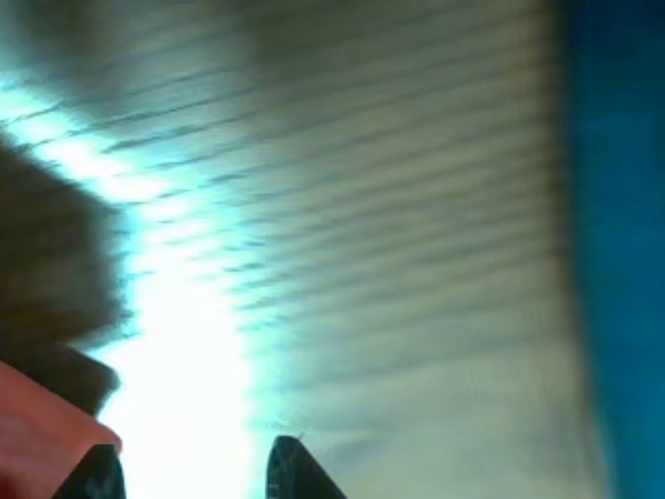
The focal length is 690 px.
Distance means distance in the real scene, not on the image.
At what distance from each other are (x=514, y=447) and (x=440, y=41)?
0.360ft

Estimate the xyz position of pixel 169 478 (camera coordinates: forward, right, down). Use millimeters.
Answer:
(163, -40, 56)

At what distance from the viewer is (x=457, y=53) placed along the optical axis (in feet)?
0.437

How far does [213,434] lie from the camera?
161 millimetres

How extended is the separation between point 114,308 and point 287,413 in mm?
50

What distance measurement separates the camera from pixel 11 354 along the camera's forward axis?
136 mm

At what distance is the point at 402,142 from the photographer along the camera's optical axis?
139mm

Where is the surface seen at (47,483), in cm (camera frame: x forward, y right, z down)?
(12.7, -5.6, 4.6)

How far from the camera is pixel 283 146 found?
0.132 m

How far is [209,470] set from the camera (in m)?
0.166

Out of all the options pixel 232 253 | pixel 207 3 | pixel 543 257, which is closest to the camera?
pixel 207 3

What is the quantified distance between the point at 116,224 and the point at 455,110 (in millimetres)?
69

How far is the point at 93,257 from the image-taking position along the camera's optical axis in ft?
0.430

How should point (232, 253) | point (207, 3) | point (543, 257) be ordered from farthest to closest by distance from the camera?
point (543, 257)
point (232, 253)
point (207, 3)

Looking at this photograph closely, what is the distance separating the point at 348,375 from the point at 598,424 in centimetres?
7.2

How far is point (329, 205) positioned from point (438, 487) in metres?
0.091

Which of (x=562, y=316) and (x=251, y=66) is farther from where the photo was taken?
(x=562, y=316)

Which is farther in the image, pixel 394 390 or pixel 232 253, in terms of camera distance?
pixel 394 390

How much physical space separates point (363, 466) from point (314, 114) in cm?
9.4

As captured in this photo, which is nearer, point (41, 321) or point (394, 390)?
point (41, 321)

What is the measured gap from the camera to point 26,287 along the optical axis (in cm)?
13.0

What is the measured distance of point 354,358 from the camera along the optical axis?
0.528 ft

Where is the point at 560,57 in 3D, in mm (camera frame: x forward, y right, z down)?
(140, 42, -36)
